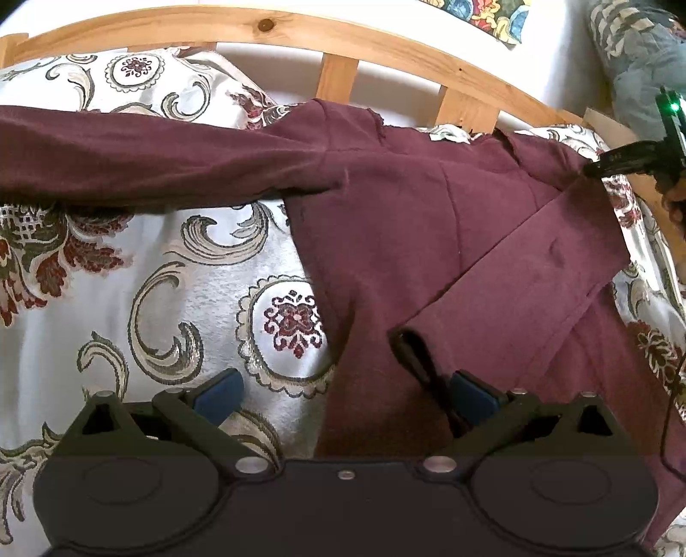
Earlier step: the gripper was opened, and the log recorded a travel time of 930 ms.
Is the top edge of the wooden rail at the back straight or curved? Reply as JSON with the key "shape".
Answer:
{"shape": "curved"}
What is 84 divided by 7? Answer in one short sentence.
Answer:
84 divided by 7 is 12.
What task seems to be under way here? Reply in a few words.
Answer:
Folding a garment
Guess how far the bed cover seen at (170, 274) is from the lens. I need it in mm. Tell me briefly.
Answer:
Close to 172 mm.
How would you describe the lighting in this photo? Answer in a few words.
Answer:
Bright and clear
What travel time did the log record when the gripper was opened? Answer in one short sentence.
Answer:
The log recorded a travel time of 930 ms.
